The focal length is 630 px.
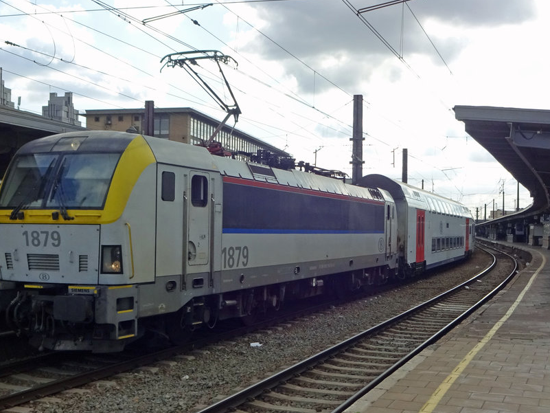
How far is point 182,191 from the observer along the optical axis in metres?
9.31

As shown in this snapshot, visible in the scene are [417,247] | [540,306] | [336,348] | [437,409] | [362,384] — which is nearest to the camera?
[437,409]

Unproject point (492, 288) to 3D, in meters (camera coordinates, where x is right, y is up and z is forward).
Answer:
(7.22, -2.71, 20.27)

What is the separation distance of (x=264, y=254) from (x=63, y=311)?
176 inches

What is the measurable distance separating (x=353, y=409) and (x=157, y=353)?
13.2 feet

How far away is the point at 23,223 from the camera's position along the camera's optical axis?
8.77 m

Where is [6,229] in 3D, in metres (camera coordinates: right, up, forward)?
(-3.66, -0.31, 8.94)

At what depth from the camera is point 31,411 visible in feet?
22.4

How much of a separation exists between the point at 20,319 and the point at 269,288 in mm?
5219

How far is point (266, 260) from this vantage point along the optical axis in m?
11.7

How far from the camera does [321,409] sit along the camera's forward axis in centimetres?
694

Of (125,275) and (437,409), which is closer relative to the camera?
(437,409)

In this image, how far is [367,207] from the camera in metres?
17.3

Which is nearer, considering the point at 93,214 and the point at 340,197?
the point at 93,214

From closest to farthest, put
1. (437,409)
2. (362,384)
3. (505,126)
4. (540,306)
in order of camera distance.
(437,409), (362,384), (505,126), (540,306)

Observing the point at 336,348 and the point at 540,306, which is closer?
the point at 336,348

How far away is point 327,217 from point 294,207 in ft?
6.02

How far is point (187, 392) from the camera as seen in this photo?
299 inches

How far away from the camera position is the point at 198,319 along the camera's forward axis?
32.9 feet

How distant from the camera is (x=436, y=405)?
239 inches

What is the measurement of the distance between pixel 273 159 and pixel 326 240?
2740 millimetres

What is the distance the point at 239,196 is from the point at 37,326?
3.76 metres

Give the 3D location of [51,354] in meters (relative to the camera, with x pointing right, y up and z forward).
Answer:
(-3.27, -2.17, 9.48)
